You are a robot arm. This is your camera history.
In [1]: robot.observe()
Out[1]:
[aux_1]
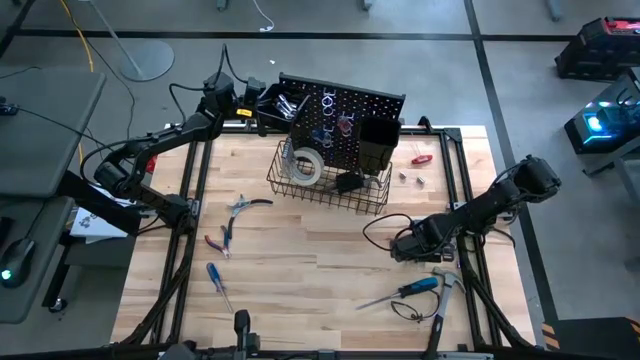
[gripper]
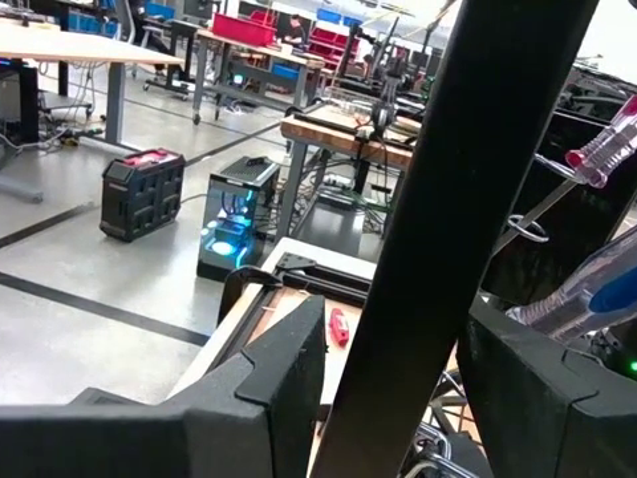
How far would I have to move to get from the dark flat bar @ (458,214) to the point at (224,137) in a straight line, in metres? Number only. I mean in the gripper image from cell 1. 4.15
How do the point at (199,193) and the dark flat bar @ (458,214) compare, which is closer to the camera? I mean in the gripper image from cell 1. dark flat bar @ (458,214)
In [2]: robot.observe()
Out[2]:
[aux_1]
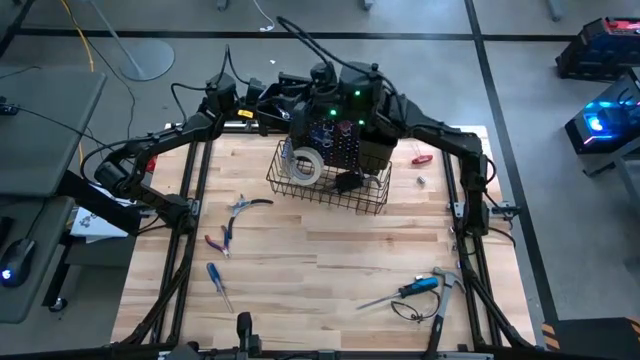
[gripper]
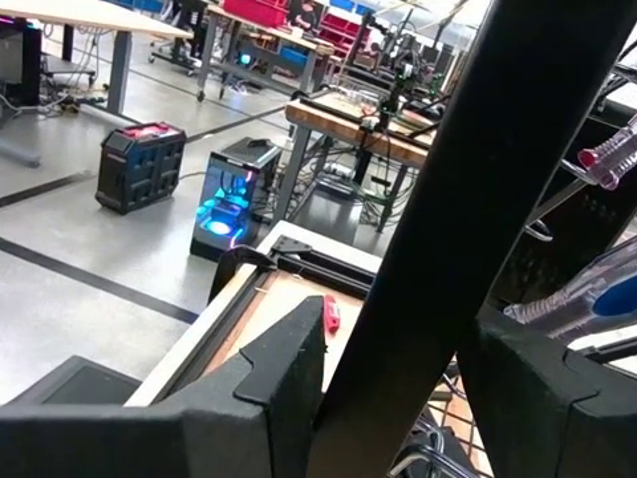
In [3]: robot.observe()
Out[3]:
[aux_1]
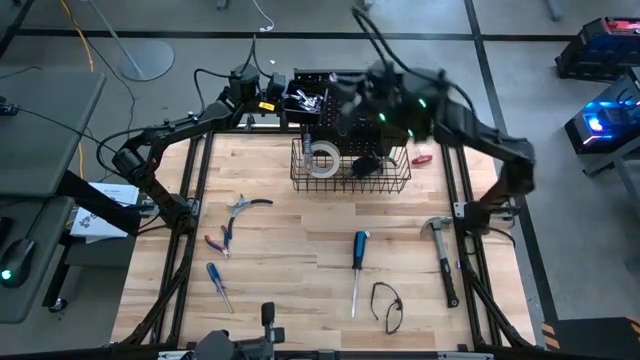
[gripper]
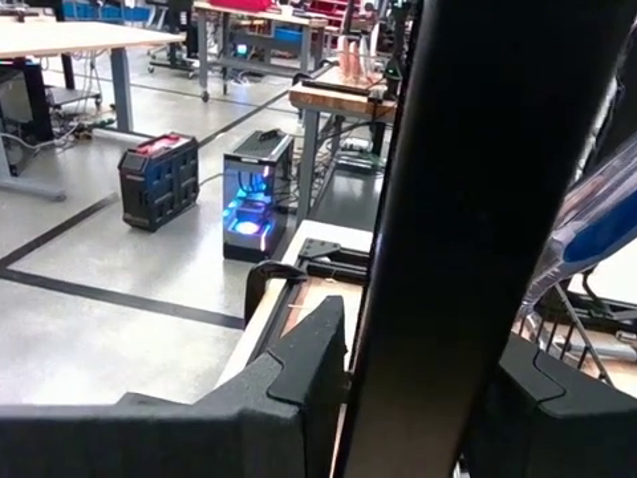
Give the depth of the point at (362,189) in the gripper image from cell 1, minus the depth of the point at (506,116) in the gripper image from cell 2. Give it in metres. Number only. 3.07
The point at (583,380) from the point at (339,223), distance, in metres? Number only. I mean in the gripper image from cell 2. 2.53
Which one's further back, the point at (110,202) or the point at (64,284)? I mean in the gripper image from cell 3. point at (110,202)
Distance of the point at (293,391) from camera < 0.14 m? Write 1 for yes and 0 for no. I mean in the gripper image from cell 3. 1
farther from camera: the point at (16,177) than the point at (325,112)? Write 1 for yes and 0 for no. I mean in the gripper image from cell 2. 1
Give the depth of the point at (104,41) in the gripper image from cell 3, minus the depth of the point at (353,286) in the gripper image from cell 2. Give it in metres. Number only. 1.80
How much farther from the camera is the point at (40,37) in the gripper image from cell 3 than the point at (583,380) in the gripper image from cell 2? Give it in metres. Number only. 2.26
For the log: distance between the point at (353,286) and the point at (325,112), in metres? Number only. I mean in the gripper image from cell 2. 1.30
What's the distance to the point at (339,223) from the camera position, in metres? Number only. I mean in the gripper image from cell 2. 2.59
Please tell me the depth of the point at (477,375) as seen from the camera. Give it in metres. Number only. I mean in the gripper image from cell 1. 0.09
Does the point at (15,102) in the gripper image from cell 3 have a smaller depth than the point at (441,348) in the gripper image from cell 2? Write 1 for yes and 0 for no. 0
